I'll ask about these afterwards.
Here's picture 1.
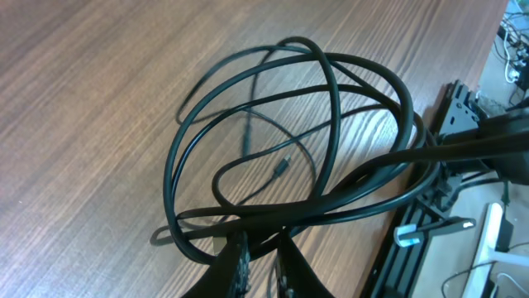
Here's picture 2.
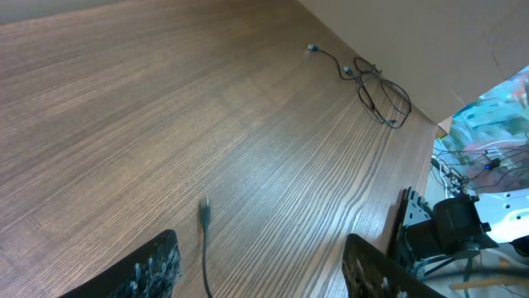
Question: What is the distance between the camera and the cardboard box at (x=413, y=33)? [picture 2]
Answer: 79.5 centimeters

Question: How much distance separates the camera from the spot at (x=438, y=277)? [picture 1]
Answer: 138.5 centimeters

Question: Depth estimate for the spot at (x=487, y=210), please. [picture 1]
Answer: 153.6 centimeters

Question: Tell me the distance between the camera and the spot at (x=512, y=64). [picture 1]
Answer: 187.8 centimeters

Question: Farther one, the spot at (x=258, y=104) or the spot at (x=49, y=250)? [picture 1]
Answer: the spot at (x=258, y=104)

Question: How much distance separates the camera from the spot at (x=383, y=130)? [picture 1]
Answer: 42.5 centimeters

